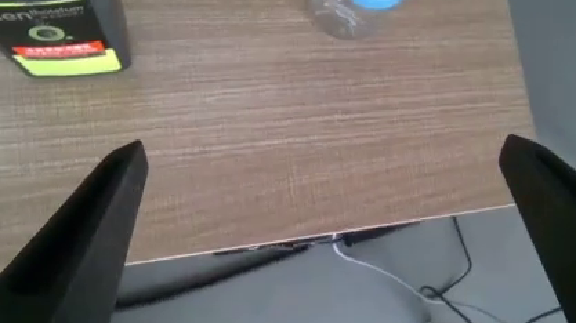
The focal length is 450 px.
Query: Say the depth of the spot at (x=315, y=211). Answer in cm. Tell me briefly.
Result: Relative to the camera, the spot at (x=315, y=211) sits at a depth of 29.1 cm.
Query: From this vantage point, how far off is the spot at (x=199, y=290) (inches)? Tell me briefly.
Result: The distance between the lens and the spot at (x=199, y=290) is 38.4 in.
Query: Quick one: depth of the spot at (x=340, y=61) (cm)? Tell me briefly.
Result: In this image, the depth of the spot at (x=340, y=61) is roughly 31.1 cm.
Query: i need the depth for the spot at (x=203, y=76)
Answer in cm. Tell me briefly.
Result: Along the camera's viewing axis, the spot at (x=203, y=76) is 29.0 cm out.
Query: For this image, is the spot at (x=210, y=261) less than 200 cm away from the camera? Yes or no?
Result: yes
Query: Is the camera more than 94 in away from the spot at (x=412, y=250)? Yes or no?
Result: no
